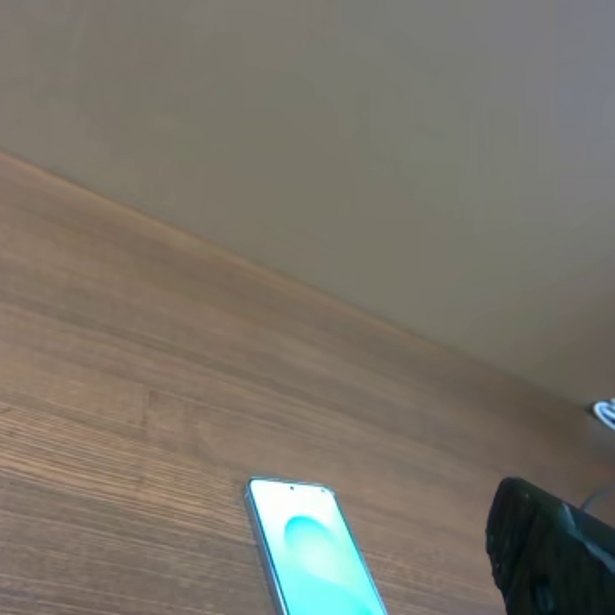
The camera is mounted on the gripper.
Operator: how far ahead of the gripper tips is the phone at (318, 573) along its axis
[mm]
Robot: Approximately 147 mm.
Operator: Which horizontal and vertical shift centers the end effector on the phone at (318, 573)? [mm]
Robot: Right: 52 mm and down: 203 mm.
